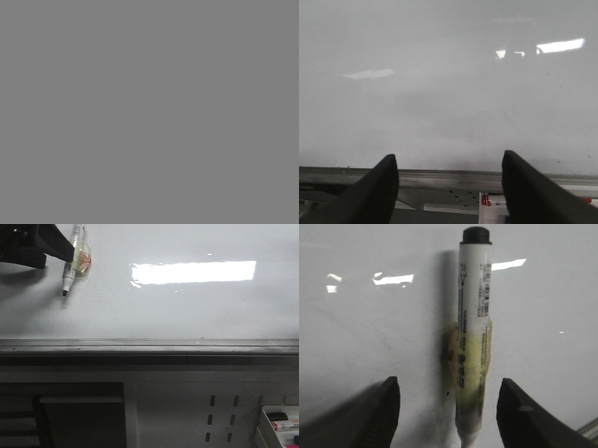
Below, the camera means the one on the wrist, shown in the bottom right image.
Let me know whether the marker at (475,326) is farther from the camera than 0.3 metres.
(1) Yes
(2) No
2
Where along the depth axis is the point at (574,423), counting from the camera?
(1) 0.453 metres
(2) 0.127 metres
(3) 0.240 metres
3
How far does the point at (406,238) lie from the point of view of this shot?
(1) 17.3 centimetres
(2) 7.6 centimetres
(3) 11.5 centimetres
3
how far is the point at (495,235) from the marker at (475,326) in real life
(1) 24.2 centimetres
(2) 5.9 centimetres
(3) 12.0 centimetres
2
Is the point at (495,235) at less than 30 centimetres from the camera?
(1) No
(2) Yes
2
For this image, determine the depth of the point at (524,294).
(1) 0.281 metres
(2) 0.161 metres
2
